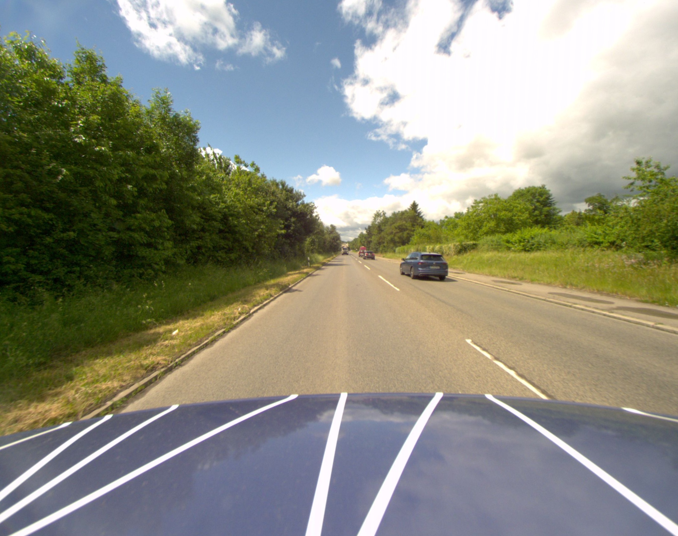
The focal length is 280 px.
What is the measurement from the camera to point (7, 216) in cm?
566

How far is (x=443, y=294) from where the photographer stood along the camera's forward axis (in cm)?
1036

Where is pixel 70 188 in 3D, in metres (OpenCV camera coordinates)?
(-6.23, -1.85, 6.58)

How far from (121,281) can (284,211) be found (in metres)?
17.2

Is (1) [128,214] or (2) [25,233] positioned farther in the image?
(1) [128,214]

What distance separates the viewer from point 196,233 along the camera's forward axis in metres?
13.7

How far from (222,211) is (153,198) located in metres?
5.09

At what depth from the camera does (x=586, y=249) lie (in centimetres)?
1675

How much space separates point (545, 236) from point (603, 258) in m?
8.90

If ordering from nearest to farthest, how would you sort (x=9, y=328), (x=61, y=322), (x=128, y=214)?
(x=9, y=328)
(x=61, y=322)
(x=128, y=214)

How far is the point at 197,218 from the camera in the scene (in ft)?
38.8

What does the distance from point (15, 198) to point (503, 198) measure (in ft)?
138

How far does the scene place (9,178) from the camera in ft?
18.3

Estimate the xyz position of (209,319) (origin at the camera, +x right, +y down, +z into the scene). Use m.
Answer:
(-3.17, 1.24, 7.07)

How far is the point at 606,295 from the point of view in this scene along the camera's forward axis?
9043mm

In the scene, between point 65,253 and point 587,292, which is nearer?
point 65,253

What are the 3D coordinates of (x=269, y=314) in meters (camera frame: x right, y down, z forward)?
(-1.86, 1.23, 7.75)

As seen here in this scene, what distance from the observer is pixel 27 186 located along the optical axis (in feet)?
19.2

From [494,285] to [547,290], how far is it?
6.76 feet

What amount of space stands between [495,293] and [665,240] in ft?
25.7

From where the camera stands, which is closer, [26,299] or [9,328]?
[9,328]

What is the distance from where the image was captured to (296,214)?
98.8ft

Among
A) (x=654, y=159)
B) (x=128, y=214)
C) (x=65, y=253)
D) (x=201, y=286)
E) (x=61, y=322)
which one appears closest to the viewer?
(x=61, y=322)
